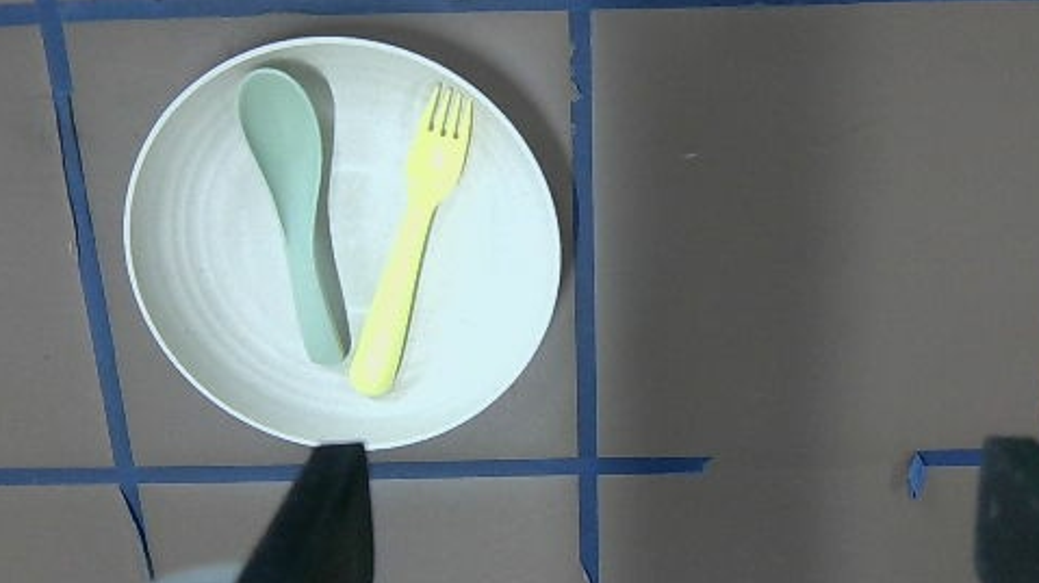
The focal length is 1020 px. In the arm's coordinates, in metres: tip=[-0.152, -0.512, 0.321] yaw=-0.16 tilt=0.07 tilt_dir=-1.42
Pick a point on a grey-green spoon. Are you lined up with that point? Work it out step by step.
Grey-green spoon: pixel (280, 124)
Where the gripper would land: (623, 114)
Gap right in the image ≈ -0.158 m
Gap up in the image ≈ 0.000 m
Image right, in the arm's axes = (cos(yaw), sin(yaw)) = (cos(-0.16), sin(-0.16)) = (0.987, -0.159)
Image up, in the arm's axes = (-sin(yaw), cos(yaw)) = (0.159, 0.987)
Move = gap right × image right + gap up × image up = -0.158 × (0.987, -0.159) + 0.000 × (0.159, 0.987) = (-0.156, 0.025) m
New position = tip + move = (-0.152, -0.512) + (-0.156, 0.025) = (-0.308, -0.487) m
Length of the move = √((-0.156)² + 0.025²) = 0.158 m
Lined up (within 0.02 m)? 0.158 ≥ 0.02, so no
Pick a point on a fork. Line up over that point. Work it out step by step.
Fork: pixel (443, 126)
Where the gripper would land: (623, 114)
Gap right in the image ≈ -0.083 m
Gap up in the image ≈ -0.002 m
Image right, in the arm's axes = (cos(yaw), sin(yaw)) = (cos(-0.16), sin(-0.16)) = (0.987, -0.159)
Image up, in the arm's axes = (-sin(yaw), cos(yaw)) = (0.159, 0.987)
Move = gap right × image right + gap up × image up = -0.083 × (0.987, -0.159) + (-0.002) × (0.159, 0.987) = (-0.082, 0.011) m
New position = tip + move = (-0.152, -0.512) + (-0.082, 0.011) = (-0.234, -0.501) m
Length of the move = √((-0.082)² + 0.011²) = 0.083 m
Lined up to begin with (within 0.02 m)? 0.083 ≥ 0.02, so no
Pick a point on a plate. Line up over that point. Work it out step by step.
Plate: pixel (202, 232)
Where the gripper would land: (623, 114)
Gap right in the image ≈ -0.201 m
Gap up in the image ≈ -0.053 m
Image right, in the arm's axes = (cos(yaw), sin(yaw)) = (cos(-0.16), sin(-0.16)) = (0.987, -0.159)
Image up, in the arm's axes = (-sin(yaw), cos(yaw)) = (0.159, 0.987)
Move = gap right × image right + gap up × image up = -0.201 × (0.987, -0.159) + (-0.053) × (0.159, 0.987) = (-0.207, -0.020) m
New position = tip + move = (-0.152, -0.512) + (-0.207, -0.020) = (-0.359, -0.532) m
Length of the move = √((-0.207)² + (-0.020)²) = 0.208 m
Lined up to begin with (within 0.02 m)? 0.208 ≥ 0.02, so no
